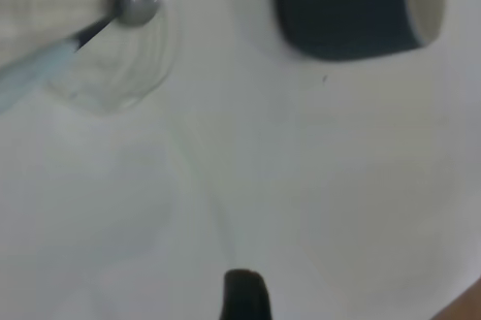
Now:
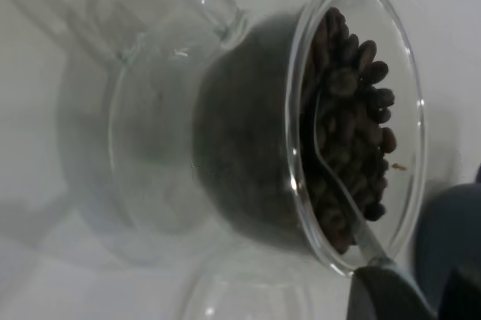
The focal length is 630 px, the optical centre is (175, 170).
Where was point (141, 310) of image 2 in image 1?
out of view
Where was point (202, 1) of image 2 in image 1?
out of view
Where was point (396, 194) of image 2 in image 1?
out of view
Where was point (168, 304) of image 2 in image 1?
out of view
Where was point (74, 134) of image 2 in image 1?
out of view
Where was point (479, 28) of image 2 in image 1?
out of view
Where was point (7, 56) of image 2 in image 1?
out of view
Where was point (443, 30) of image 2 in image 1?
out of view
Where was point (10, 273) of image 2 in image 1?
out of view
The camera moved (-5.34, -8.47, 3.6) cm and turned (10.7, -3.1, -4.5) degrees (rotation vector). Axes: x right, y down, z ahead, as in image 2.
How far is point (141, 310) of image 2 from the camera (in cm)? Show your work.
Same point in image 1: out of view, so can't triangulate
Estimated depth ≈ 23.3 cm
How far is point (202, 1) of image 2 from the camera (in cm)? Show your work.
Same point in image 1: out of view, so can't triangulate
Estimated depth ≈ 26.2 cm
